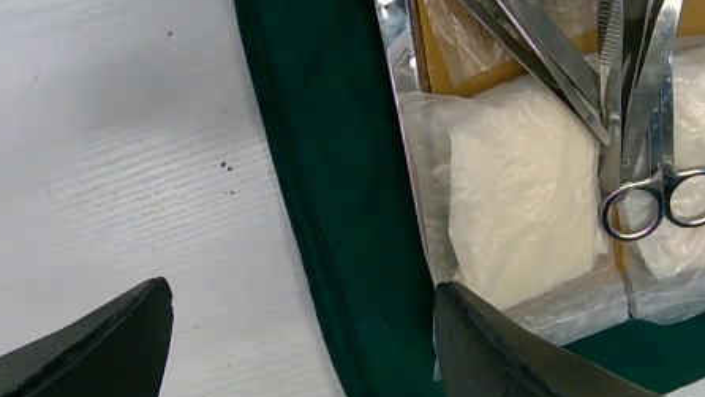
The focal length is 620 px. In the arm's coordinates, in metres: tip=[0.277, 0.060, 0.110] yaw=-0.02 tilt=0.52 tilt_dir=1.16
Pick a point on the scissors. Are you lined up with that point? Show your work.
Scissors: pixel (647, 111)
Spot straight below the gripper: (261, 165)
Offset right in the picture ≈ 0.153 m
Offset up in the picture ≈ 0.019 m
Picture right, in the arm's axes = (cos(yaw), sin(yaw)) = (cos(-0.02), sin(-0.02)) = (1.000, -0.020)
Picture up, in the arm's axes = (-sin(yaw), cos(yaw)) = (0.020, 1.000)
Move = offset right · picture right + offset up · picture up = 0.153 · (1.000, -0.020) + 0.019 · (0.020, 1.000) = (0.153, 0.016) m
Goal = tip + move = (0.277, 0.060) + (0.153, 0.016) = (0.430, 0.076) m
Length of the move = √(0.153² + 0.016²) = 0.154 m
Lined up (within 0.02 m)? 0.154 ≥ 0.02, so no
